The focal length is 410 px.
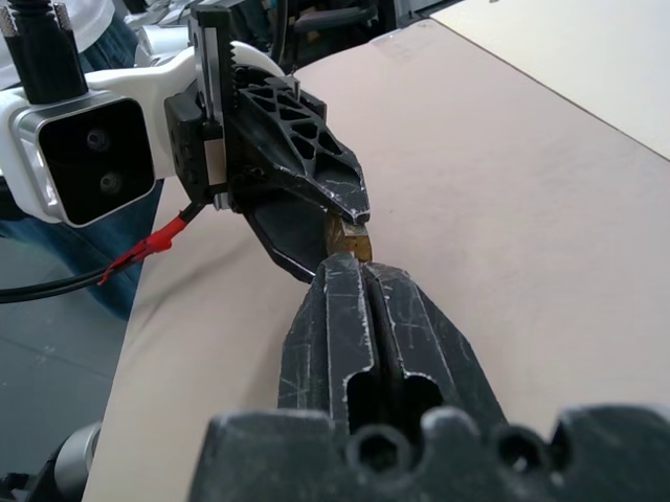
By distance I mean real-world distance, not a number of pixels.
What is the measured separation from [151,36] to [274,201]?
10.8 cm

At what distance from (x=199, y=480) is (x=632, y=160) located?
333mm

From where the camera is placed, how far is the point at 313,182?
0.385ft

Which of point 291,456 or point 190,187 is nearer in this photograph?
point 291,456

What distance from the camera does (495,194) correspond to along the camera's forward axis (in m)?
0.301

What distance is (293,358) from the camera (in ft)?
0.213

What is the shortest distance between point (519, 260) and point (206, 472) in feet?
0.793

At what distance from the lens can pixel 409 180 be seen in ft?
1.130

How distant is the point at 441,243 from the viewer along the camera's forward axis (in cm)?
28.3

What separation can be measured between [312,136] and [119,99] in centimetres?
6.8

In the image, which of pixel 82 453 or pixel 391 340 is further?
pixel 82 453

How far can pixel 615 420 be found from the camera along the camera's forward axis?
52mm

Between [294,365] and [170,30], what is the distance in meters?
0.201

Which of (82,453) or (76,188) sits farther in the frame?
(82,453)

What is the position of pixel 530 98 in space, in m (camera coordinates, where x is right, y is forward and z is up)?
(0.187, 0.380, 0.141)

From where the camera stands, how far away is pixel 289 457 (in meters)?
0.050

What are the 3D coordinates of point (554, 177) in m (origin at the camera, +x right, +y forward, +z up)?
(0.161, 0.292, 0.052)

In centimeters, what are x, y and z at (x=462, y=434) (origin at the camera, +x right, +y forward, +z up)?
(1.7, 5.2, -2.3)

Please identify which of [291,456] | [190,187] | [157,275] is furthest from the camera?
[157,275]

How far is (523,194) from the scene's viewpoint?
29.1 cm

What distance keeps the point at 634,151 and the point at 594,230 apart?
0.086m

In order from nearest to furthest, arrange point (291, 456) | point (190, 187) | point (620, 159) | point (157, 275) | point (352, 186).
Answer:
1. point (291, 456)
2. point (352, 186)
3. point (190, 187)
4. point (620, 159)
5. point (157, 275)

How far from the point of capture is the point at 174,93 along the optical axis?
16.0 centimetres
